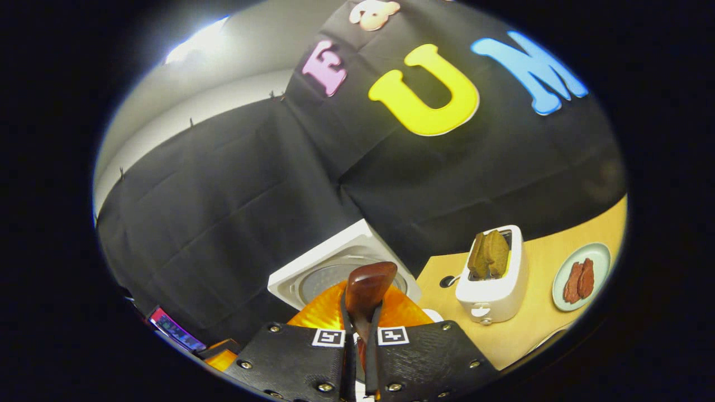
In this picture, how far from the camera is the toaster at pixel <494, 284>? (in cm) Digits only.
20.9
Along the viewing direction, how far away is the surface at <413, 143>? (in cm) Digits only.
53.2
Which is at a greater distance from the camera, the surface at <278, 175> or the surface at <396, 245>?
surface at <278, 175>
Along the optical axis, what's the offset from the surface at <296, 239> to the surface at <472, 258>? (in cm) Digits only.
-68.3
